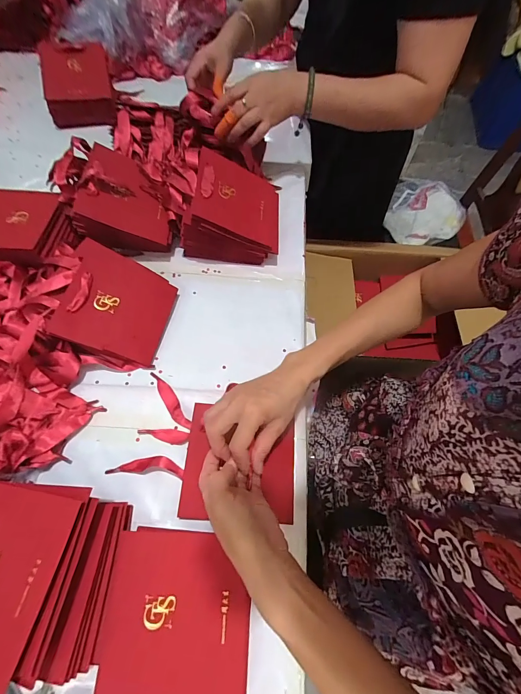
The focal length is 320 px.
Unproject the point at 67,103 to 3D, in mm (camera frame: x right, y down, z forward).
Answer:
(-439, -554, 724)

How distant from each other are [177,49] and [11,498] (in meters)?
1.148

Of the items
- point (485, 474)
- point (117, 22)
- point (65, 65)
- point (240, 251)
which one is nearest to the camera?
point (485, 474)

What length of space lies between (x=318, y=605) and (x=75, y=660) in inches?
9.06

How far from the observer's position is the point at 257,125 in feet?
1.787

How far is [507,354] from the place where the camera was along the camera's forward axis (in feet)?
0.699

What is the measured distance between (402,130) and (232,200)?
36.0cm

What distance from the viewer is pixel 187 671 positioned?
30.2 centimetres

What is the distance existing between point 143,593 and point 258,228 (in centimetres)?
51.5

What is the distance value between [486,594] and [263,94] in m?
0.666

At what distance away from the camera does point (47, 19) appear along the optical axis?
910 mm

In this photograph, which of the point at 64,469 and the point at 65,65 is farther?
the point at 65,65

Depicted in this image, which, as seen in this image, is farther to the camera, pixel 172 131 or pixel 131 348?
pixel 172 131

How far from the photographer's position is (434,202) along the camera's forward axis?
1.100 metres

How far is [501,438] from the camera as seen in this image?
7.96 inches

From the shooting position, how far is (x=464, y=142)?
1878mm

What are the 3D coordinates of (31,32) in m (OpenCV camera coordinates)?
(-0.670, -0.922, 0.934)

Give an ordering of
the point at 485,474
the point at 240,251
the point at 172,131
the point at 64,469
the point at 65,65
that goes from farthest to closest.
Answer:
1. the point at 65,65
2. the point at 172,131
3. the point at 240,251
4. the point at 64,469
5. the point at 485,474

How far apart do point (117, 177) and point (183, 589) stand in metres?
0.593

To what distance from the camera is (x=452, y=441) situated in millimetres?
235

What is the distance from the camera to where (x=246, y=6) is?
83.4 cm

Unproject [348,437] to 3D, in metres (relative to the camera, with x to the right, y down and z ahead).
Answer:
(0.133, 0.137, 0.479)
